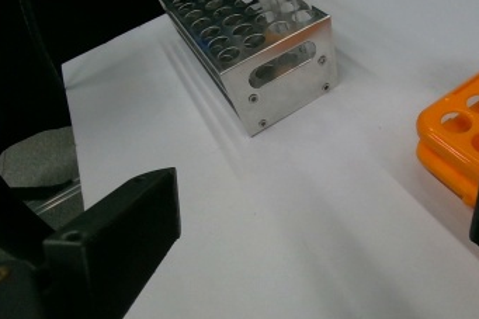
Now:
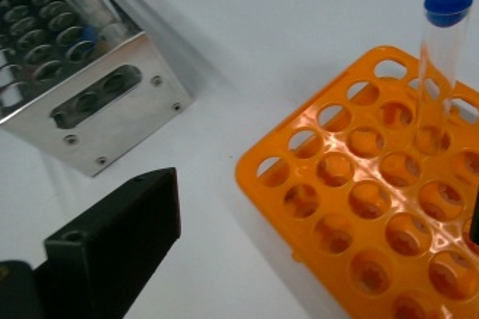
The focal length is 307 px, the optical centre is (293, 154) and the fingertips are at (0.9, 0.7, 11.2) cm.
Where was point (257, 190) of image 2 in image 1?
[444, 134]
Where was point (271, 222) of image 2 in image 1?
[461, 159]
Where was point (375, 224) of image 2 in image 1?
out of view
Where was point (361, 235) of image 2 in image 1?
out of view
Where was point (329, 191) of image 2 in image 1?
out of view
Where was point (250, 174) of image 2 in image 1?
[435, 123]
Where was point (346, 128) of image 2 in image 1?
out of view
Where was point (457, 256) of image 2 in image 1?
out of view
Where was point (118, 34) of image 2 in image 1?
[307, 17]
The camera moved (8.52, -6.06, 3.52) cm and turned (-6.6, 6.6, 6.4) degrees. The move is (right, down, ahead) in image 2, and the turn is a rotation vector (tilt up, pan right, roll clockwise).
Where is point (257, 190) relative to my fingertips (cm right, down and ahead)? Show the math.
In image 1: (444, 134)
Lens distortion: small
Corrected for the turn = (444, 134) rotated by (6.6, -6.6, -6.4) degrees = (399, 86)
Shift in x = 399 - 257 = 142 px
Pixels from centre = 399 - 293 = 106 px
Depth = (focal length × move right - pixels from centre × move ahead) / shift = (307 × 8.52 - 106 × 3.52) / 142 = (2615.64 - 373.12) / 142 = 2242.52 / 142 = 15.8 cm
Right of the camera = (x - centre x) × depth / focal length = (257 - 293) × 15.8 / 307 = -1.9 cm
Down from the camera = (y - centre y) × depth / focal length = (190 - 154) × 15.8 / 307 = 1.9 cm
Offset = (right, down, depth) - fingertips = (-1.9, 1.9, 15.8) - (0.9, 0.7, 11.2) = (-2.8, 1.2, 4.6) cm
Between the fingers? no
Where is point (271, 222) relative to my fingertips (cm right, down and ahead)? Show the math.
In image 1: (461, 159)
Lens distortion: small
Corrected for the turn = (461, 159) rotated by (6.6, -6.6, -6.4) degrees = (416, 108)
Shift in x = 416 - 271 = 145 px
Pixels from centre = 416 - 293 = 123 px
Depth = (focal length × move right - pixels from centre × move ahead) / shift = (307 × 8.52 - 123 × 3.52) / 145 = (2615.64 - 432.96) / 145 = 2182.68 / 145 = 15.1 cm
Right of the camera = (x - centre x) × depth / focal length = (271 - 293) × 15.1 / 307 = -1.1 cm
Down from the camera = (y - centre y) × depth / focal length = (222 - 154) × 15.1 / 307 = 3.3 cm
Offset = (right, down, depth) - fingertips = (-1.1, 3.3, 15.1) - (0.9, 0.7, 11.2) = (-2.0, 2.6, 3.9) cm
Between the fingers? no
